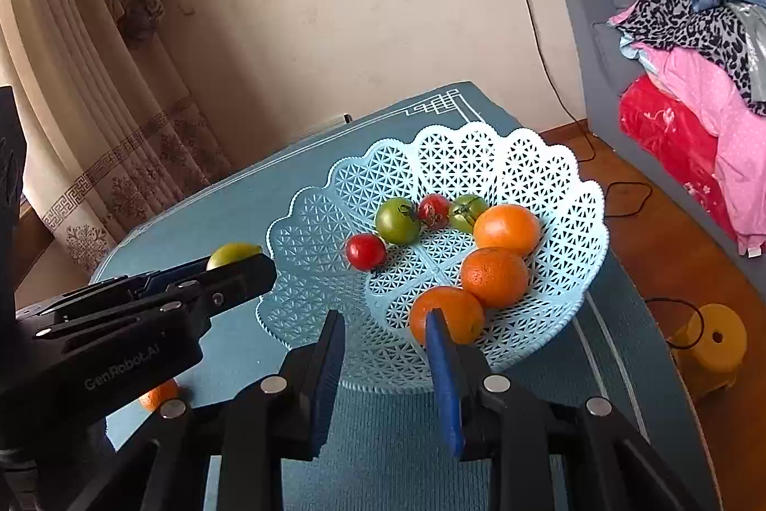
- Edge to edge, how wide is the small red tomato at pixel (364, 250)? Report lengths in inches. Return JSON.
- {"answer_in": 1.1}
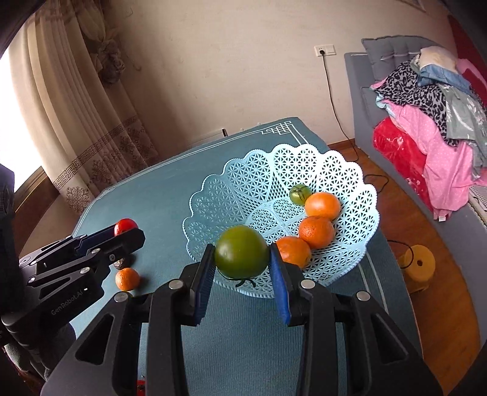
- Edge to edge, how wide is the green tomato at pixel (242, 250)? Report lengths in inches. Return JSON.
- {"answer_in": 1.2}
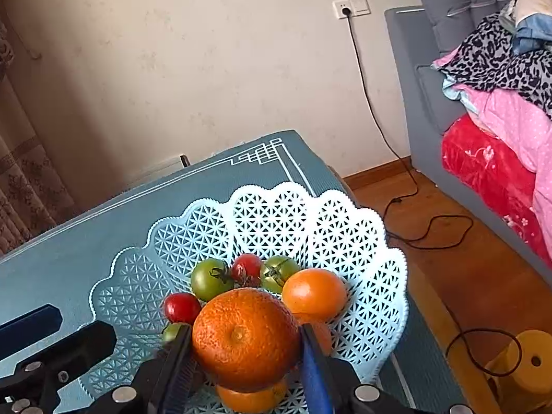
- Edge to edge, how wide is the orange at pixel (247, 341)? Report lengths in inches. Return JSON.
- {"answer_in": 1.3}
